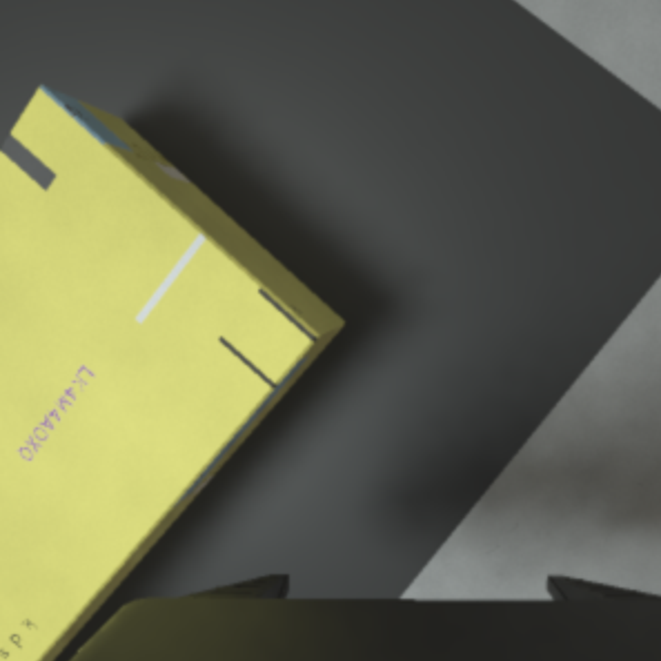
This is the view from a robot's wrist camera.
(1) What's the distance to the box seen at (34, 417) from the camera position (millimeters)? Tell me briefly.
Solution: Close to 173mm.
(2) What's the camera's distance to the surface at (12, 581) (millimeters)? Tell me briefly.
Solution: I'd say 180mm.
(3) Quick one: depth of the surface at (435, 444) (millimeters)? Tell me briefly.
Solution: 191mm, roughly.
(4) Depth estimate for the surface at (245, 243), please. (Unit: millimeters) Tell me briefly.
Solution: Roughly 182mm from the viewpoint.
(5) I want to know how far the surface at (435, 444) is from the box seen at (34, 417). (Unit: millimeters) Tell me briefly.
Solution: Straight line: 110mm.
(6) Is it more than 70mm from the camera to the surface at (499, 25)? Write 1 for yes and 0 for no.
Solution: 1
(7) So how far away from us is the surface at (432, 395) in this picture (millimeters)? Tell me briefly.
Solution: Approximately 190mm.
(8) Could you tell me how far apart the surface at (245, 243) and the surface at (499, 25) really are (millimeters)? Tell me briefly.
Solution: Just about 87mm.
